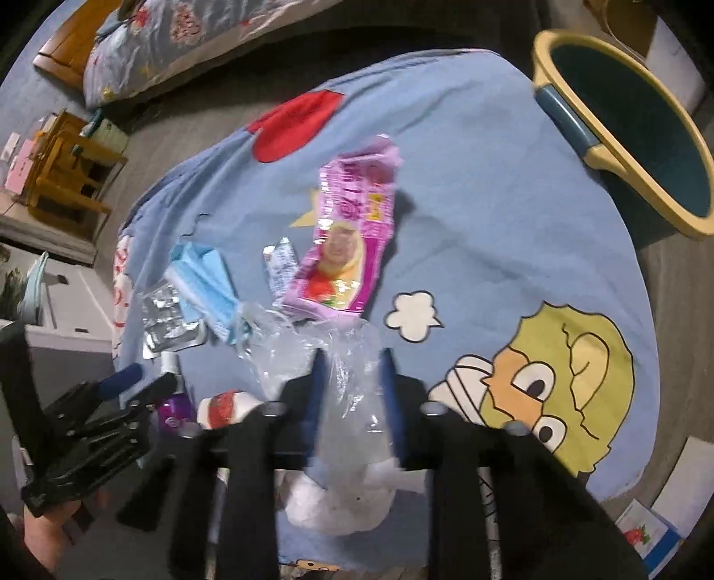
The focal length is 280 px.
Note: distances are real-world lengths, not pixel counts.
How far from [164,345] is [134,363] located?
0.047 m

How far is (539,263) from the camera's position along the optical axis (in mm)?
138

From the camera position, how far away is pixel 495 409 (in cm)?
13.3

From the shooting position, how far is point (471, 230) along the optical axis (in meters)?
0.154

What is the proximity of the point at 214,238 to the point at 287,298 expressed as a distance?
4.30 inches

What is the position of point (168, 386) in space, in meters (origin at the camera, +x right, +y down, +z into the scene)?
(-0.142, 0.073, 0.167)

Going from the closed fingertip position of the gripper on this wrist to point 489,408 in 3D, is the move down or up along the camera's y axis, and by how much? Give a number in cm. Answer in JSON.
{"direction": "down", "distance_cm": 3.1}

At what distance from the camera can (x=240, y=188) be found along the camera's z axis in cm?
21.2

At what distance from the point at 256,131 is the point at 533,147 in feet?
0.746

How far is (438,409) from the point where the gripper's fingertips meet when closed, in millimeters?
57

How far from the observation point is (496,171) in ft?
0.502

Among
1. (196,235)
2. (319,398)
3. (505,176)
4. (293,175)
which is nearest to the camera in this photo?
(319,398)

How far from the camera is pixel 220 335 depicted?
0.563 feet

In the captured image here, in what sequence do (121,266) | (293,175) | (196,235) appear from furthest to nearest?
1. (121,266)
2. (196,235)
3. (293,175)

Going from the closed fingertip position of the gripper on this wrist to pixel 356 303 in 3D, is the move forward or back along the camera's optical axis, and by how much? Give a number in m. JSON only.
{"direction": "forward", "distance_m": 0.029}

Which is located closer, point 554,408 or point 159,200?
point 554,408

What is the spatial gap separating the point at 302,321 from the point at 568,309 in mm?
170

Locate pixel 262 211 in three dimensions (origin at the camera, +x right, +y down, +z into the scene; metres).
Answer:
(-0.072, -0.063, 0.201)

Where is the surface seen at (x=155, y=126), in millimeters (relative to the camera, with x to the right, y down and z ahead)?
(-858, -719, 789)

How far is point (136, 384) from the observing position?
0.195 m

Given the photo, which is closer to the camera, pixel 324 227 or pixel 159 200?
pixel 324 227

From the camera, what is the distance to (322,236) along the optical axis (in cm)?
15.8

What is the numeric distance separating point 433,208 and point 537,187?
0.076 m

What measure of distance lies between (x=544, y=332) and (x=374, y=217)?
0.409 feet

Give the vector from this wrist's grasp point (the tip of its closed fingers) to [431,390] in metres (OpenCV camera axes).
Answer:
(0.044, 0.020, 0.018)

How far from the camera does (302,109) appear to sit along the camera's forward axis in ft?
0.645
